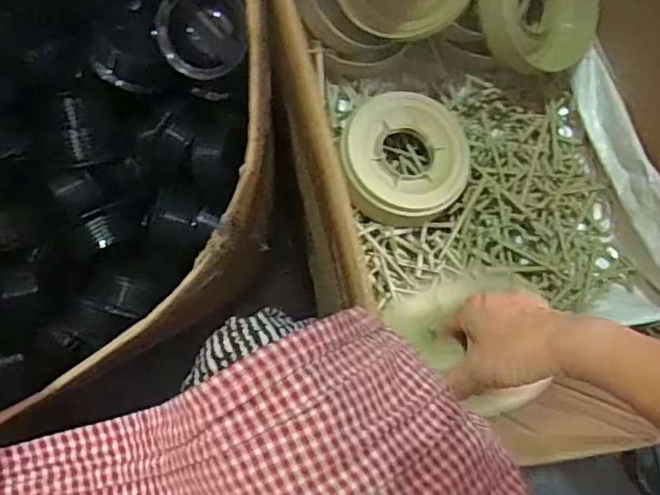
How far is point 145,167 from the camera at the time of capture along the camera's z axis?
48.7 centimetres

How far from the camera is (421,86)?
2.596 feet

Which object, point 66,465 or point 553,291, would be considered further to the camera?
point 553,291

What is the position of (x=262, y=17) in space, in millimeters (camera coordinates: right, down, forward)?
(-48, -162, 417)

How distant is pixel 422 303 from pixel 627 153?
354mm

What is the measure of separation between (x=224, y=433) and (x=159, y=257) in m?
0.236

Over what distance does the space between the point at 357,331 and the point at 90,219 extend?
0.244 metres

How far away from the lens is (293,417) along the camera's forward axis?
275 millimetres

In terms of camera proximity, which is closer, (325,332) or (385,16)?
(325,332)

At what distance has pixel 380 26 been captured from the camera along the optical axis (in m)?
0.703

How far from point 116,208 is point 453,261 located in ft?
1.373

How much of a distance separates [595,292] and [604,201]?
0.130 metres

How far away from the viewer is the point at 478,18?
71.3 centimetres

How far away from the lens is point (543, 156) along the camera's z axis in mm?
782

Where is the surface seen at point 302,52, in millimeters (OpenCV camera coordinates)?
(-20, -139, 421)

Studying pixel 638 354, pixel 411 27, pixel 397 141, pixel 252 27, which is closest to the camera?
pixel 638 354

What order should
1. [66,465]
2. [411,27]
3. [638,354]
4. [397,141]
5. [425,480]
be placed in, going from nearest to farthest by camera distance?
[425,480]
[66,465]
[638,354]
[411,27]
[397,141]

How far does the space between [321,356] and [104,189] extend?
26.3 centimetres

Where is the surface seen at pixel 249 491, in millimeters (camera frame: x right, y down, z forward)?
(-38, 114, 272)

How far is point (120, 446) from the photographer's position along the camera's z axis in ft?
1.078

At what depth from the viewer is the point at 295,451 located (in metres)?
0.272

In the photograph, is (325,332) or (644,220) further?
(644,220)

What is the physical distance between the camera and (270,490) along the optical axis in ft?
0.886
